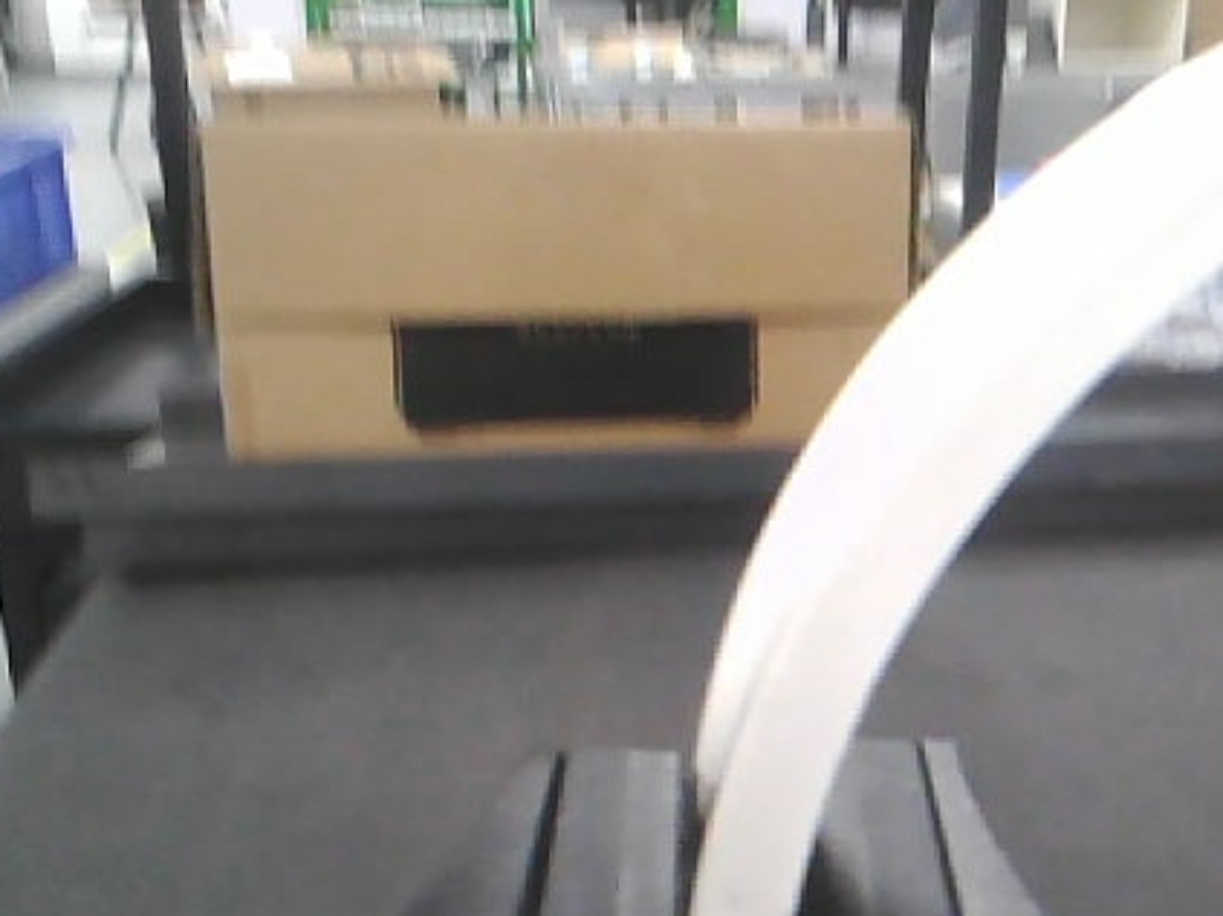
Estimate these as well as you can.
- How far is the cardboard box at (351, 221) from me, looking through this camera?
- approx. 36.1 in
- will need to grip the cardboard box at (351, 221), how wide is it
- approx. 4.9 in
